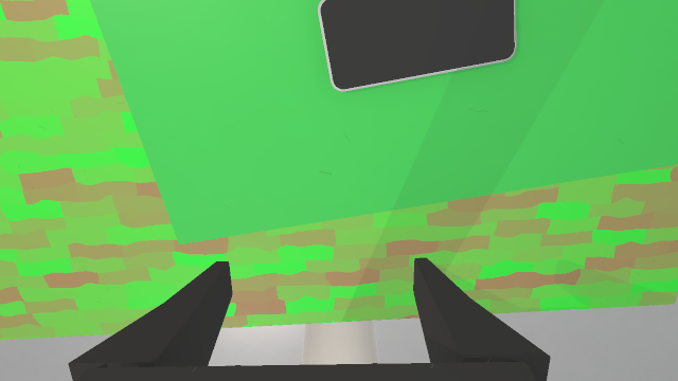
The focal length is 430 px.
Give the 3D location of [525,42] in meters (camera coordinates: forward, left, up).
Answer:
(0.331, -0.144, 0.113)

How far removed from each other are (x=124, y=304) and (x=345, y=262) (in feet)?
0.720

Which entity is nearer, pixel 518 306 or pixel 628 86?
pixel 628 86

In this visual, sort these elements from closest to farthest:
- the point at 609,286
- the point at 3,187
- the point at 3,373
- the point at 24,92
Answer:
the point at 24,92 < the point at 3,187 < the point at 609,286 < the point at 3,373

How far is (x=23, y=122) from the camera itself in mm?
348

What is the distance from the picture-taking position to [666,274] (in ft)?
1.375

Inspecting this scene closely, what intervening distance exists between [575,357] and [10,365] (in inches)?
77.85

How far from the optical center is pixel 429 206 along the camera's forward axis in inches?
15.16

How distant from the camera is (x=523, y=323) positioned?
1466mm

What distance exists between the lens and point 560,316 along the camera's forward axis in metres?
1.459

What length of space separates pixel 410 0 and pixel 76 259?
367 millimetres

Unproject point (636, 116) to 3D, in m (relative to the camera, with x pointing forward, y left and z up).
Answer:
(0.356, -0.245, 0.061)

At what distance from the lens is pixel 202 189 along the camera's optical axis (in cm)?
37.3

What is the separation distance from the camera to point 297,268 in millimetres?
407

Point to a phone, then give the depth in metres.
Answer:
[412, 38], 0.320 metres

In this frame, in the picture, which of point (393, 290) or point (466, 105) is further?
point (393, 290)

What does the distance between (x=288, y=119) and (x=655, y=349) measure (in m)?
1.763

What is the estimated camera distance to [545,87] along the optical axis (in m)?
0.345
